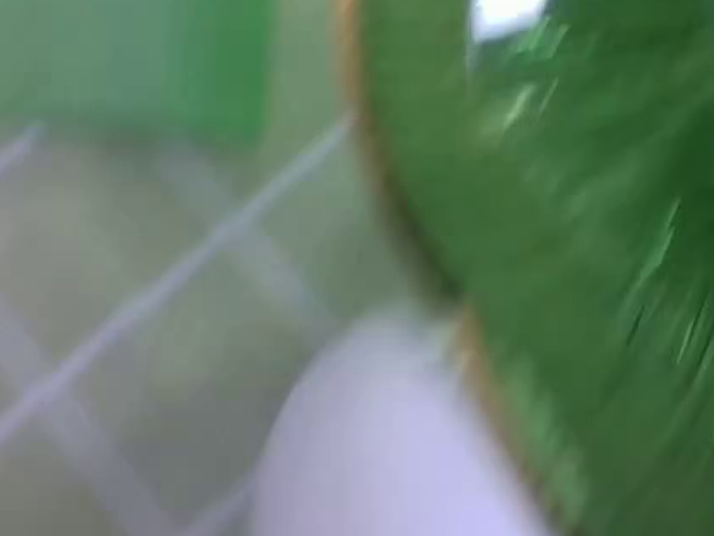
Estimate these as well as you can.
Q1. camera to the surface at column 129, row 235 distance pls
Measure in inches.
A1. about 11.6 in

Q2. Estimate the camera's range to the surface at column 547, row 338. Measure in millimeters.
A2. about 249 mm

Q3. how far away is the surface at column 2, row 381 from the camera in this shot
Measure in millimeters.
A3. about 305 mm

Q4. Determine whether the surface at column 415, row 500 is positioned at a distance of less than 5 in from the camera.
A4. nope

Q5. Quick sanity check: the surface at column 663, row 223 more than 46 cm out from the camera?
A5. nope

